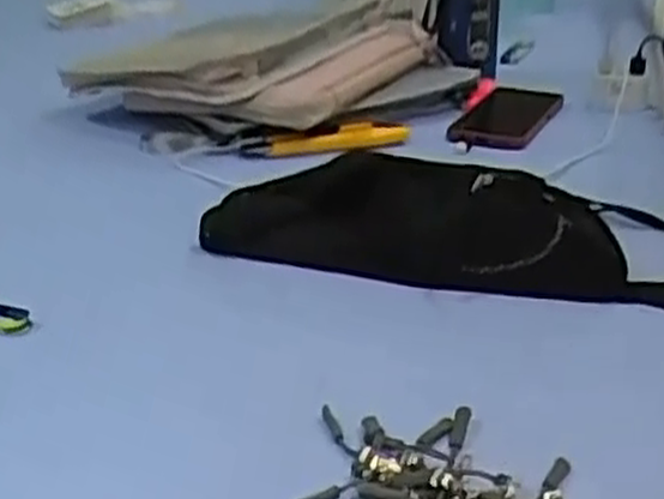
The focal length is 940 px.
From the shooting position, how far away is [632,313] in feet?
1.957

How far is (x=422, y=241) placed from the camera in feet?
2.060

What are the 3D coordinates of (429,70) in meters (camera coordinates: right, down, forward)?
(0.102, -0.188, 0.994)

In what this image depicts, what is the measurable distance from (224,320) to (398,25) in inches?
18.81

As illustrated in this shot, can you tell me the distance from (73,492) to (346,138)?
397mm

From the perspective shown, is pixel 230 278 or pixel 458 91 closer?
pixel 230 278

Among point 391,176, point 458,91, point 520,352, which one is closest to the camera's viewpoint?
point 520,352

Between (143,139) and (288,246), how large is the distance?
0.257m

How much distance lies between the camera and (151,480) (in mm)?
671

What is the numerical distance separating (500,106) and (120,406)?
1.723ft

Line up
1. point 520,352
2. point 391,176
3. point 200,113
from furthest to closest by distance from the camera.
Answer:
1. point 200,113
2. point 391,176
3. point 520,352

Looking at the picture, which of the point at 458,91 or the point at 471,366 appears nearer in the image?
the point at 471,366

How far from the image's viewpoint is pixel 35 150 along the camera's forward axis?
2.786 ft

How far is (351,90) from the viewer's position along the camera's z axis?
3.059 feet

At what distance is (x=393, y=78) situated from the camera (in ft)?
3.194

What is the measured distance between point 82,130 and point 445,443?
52.9 centimetres

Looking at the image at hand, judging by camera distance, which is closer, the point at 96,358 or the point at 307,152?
the point at 96,358

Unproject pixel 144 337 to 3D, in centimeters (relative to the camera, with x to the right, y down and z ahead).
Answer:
(-13.0, 6.1, 64.6)

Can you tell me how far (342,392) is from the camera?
0.635 meters

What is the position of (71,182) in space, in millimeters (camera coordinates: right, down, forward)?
(-229, -58, 824)

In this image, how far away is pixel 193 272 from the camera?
647mm

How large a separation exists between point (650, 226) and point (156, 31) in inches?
31.84

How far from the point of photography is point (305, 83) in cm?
88.3
